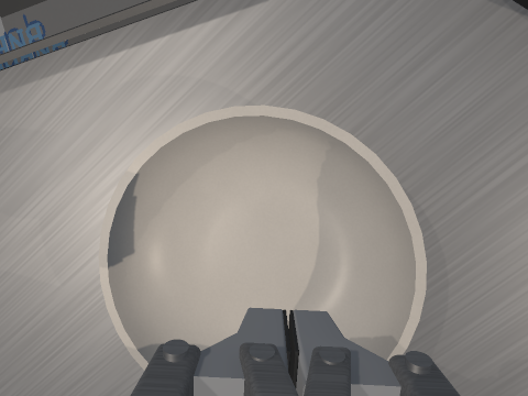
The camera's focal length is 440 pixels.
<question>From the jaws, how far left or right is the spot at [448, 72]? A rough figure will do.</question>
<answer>I'd say 5 centimeters to the right.</answer>
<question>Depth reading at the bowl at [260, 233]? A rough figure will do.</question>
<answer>16 centimeters from the camera.</answer>
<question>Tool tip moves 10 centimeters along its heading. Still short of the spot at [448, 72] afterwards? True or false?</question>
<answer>false</answer>
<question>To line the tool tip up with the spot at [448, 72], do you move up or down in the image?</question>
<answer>Up in the wrist-cam view.</answer>
